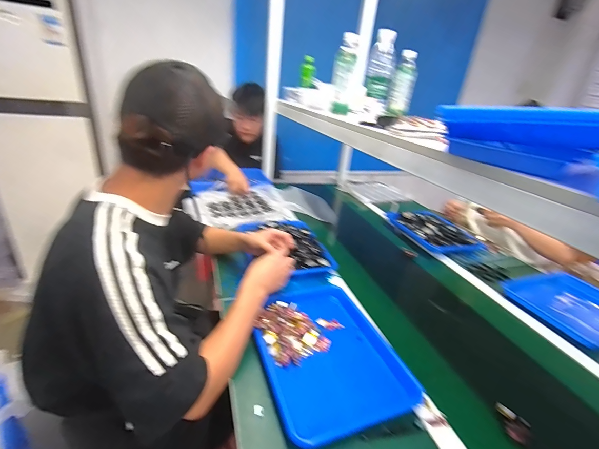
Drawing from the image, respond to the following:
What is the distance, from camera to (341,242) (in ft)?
4.75

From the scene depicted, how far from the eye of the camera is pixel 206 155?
1.18 metres

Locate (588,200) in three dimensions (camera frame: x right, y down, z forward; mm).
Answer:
(312, -26, 320)

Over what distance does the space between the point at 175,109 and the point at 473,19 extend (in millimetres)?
2215

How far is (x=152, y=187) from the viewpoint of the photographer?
554mm

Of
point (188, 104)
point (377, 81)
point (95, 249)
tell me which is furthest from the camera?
point (377, 81)

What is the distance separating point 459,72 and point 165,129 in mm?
2284

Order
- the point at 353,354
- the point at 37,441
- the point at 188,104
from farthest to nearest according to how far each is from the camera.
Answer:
the point at 37,441 → the point at 353,354 → the point at 188,104

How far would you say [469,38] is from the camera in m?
1.97

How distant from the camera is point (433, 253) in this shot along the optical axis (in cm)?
103.4

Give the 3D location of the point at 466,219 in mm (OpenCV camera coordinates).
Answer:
(762, -22, 1350)

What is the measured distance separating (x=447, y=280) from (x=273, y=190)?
31.33 inches

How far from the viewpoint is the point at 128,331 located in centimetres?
43.2

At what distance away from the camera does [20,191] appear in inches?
60.46

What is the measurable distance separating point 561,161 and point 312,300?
531mm

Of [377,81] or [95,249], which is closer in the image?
[95,249]

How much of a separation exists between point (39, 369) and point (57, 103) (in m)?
1.39

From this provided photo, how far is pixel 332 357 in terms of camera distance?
0.58m

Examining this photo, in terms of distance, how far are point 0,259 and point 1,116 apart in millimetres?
763

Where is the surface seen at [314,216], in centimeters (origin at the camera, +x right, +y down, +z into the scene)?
(6.2, -3.4, 125.8)

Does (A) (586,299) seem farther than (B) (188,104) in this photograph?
Yes

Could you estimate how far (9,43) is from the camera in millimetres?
1187

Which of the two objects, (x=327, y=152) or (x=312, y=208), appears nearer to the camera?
(x=312, y=208)
